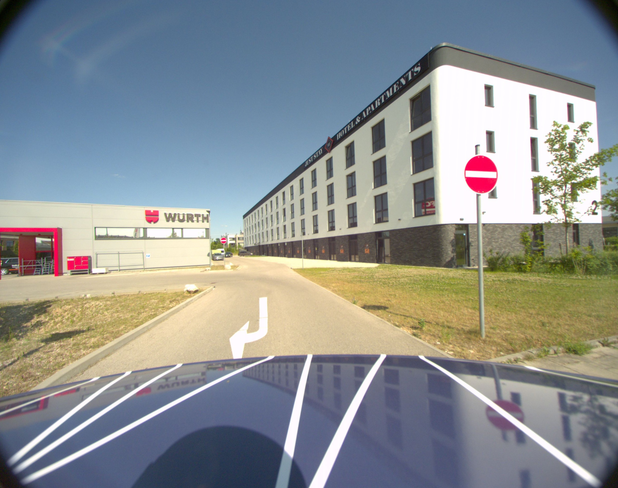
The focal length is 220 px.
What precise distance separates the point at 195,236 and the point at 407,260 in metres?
22.1

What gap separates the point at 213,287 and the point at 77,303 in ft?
17.2

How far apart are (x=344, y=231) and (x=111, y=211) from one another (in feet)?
77.2

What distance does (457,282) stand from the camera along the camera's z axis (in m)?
8.65

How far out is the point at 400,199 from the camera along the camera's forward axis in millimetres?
16937

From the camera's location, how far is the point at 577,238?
17.4 metres

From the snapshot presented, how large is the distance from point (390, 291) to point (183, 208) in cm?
2424

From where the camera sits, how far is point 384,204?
18995 mm

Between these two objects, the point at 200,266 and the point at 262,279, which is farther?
the point at 200,266

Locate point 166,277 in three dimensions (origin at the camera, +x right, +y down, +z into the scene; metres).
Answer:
(-11.17, 2.38, 16.84)

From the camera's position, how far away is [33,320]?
788cm

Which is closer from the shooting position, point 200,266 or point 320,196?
point 200,266

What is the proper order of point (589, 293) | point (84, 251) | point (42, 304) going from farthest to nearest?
point (84, 251)
point (42, 304)
point (589, 293)

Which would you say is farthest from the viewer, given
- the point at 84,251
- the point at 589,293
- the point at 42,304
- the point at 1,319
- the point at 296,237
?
the point at 296,237

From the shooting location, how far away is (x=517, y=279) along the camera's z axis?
904 centimetres

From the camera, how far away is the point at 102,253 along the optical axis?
69.1ft

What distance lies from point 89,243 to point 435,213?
30237 millimetres

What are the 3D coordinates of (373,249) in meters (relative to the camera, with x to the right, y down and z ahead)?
(5.77, 0.24, 19.83)

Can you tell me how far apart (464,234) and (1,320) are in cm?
2249

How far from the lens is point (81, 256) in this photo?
20404 millimetres

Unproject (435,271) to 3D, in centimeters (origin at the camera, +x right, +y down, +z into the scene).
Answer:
(746, 148, 1290)

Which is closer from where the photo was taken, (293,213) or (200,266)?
(200,266)

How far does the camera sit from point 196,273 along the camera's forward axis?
59.6 ft
